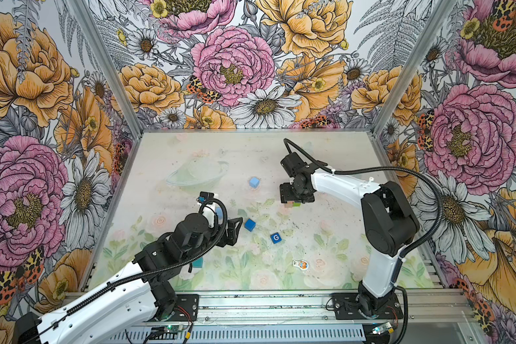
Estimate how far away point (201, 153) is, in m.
1.153
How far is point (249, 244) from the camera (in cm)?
88.4
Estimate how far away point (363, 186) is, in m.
0.559
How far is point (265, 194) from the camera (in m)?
1.016
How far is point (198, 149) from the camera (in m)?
1.164
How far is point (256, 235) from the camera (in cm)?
90.3
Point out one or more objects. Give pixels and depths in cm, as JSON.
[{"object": "blue letter G block", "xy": [275, 238], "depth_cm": 88.0}]
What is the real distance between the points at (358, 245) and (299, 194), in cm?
29.7
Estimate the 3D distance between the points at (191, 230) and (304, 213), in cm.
53.1
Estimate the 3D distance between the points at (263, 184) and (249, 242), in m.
0.253
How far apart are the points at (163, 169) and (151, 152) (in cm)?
12.5
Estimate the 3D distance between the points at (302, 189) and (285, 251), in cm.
24.7
